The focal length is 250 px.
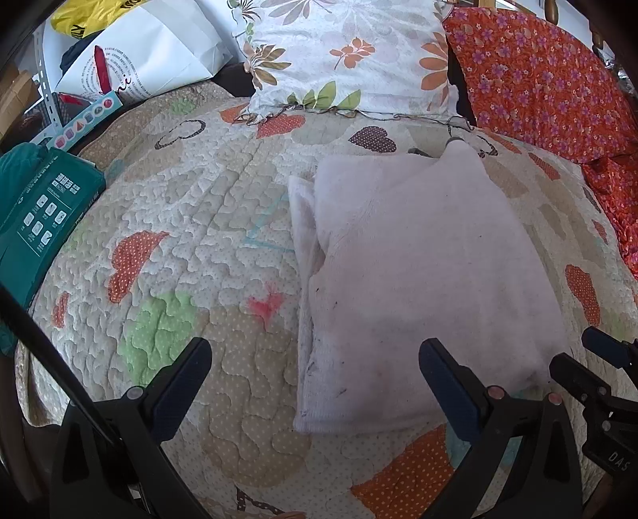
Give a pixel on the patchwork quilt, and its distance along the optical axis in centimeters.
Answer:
(191,224), 23.4 centimeters

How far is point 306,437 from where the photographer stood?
0.126 meters

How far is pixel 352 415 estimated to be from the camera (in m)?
0.110

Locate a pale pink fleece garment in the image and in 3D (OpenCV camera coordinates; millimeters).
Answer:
[423,280], at (69, 8, 146)

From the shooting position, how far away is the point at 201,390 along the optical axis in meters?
0.141

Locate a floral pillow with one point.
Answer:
(351, 56)

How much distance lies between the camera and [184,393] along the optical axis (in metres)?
0.073

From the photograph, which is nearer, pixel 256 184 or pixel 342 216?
pixel 342 216

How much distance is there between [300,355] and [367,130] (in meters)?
0.350

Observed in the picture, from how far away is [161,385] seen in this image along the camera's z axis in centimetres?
6.4

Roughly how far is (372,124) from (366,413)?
408mm

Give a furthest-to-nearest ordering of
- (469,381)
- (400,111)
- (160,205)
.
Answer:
(400,111), (160,205), (469,381)

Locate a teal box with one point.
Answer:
(44, 216)

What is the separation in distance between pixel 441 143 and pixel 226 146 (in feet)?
1.125

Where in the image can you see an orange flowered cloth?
(550, 80)

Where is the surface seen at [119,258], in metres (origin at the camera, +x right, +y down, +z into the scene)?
(-0.221, -0.010, 0.211)

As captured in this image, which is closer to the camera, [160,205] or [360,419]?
[360,419]

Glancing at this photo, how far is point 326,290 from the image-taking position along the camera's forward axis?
0.133 m

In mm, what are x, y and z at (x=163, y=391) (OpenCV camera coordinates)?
(-50, 41, 62)

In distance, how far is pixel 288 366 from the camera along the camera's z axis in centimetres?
15.4

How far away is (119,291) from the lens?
0.186 m

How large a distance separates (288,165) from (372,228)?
0.182 meters

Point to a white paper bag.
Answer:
(152,60)
